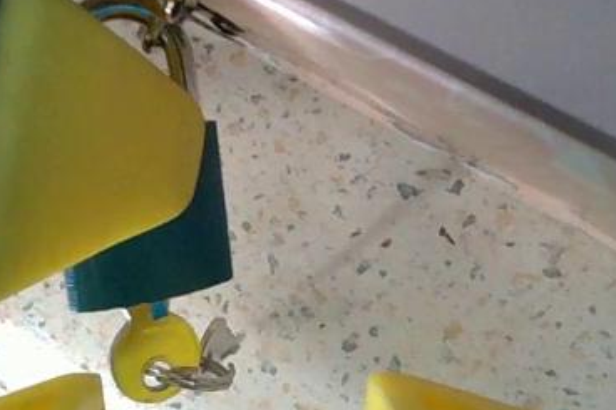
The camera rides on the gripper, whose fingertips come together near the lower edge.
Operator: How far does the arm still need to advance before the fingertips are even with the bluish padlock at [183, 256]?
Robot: 0.5 in
